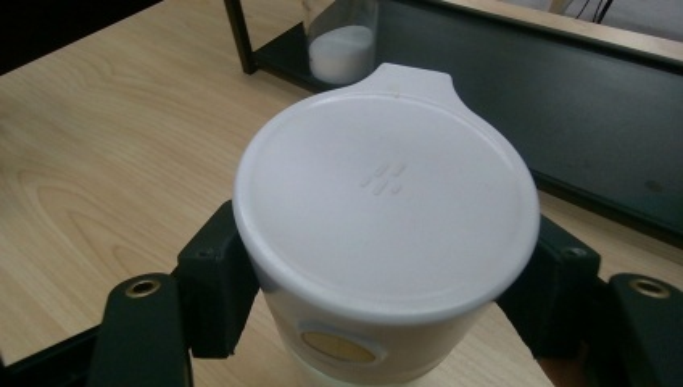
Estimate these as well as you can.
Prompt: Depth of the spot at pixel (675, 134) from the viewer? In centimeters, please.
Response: 25.6 centimeters

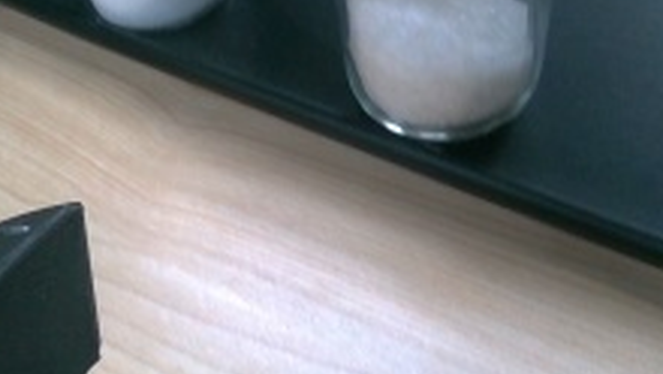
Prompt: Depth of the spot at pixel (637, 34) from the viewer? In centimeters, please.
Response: 21.7 centimeters

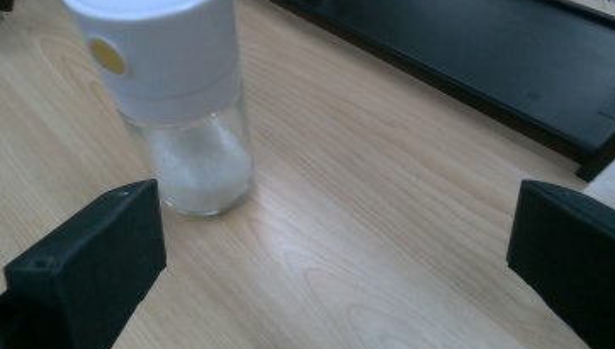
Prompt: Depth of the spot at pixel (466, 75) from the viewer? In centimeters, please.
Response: 29.7 centimeters

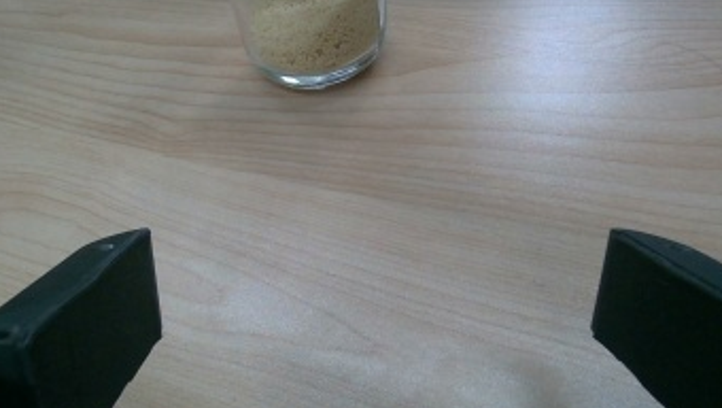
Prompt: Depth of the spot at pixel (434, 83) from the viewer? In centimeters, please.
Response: 18.9 centimeters

